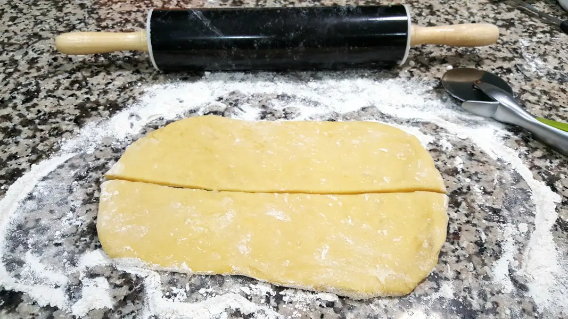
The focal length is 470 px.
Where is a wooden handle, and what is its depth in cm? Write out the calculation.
Pixel: (100, 42)
Endpoints: (55, 43), (147, 41)
Span in the image = √((147 − 55)² + (43 − 41)²) = 92 px
Real span ≈ 8.9 cm
Distance = focal length × real span / span in the image = 470 × 8.9 / 92 = 45.5 cm
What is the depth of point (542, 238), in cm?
36.8
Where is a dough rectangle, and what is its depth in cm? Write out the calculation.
Pixel: (279, 234)
Endpoints: (97, 223), (441, 245)
Span in the image = √((441 − 97)² + (245 − 223)²) = 345 px
Real span ≈ 26.1 cm
Distance = focal length × real span / span in the image = 470 × 26.1 / 345 = 35.6 cm
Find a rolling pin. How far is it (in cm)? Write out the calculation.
Pixel: (277, 39)
Endpoints: (55, 42), (498, 35)
Span in the image = √((498 − 55)² + (42 − 35)²) = 443 px
Real span ≈ 42.8 cm
Distance = focal length × real span / span in the image = 470 × 42.8 / 443 = 45.4 cm
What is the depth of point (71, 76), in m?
0.49
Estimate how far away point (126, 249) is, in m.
0.35
